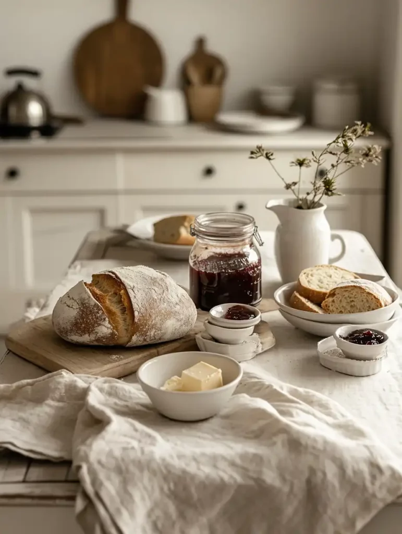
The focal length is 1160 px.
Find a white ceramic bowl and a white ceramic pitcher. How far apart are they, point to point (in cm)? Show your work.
White ceramic bowl: pixel (337, 317), depth ≈ 185.5 cm
White ceramic pitcher: pixel (302, 239), depth ≈ 214.2 cm
Offset in the image plane ≈ 13.6 cm
Depth offset = 214.2 - 185.5 = 28.7 cm
Total distance = sqrt(offset in the image plane^2 + depth offset^2) = sqrt(13.6^2 + 28.7^2) = 31.8 cm
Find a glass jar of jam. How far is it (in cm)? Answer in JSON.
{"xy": [224, 260], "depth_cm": 200.9}
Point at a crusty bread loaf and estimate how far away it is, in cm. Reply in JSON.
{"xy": [125, 309], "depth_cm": 182.5}
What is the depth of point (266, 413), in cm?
157.5
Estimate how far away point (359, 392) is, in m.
1.71
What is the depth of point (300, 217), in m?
2.13
